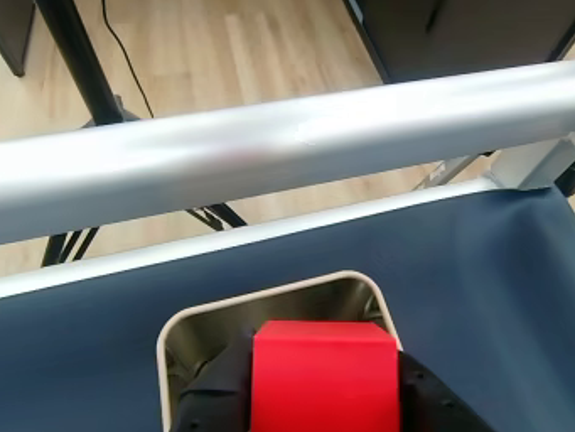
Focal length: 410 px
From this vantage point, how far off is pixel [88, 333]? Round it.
Roughly 9 inches.

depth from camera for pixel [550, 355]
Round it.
About 9 inches.

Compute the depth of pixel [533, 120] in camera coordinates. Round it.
Approximately 8 inches.

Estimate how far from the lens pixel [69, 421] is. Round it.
I'd say 8 inches.

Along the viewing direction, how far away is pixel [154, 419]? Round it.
Its depth is about 9 inches.

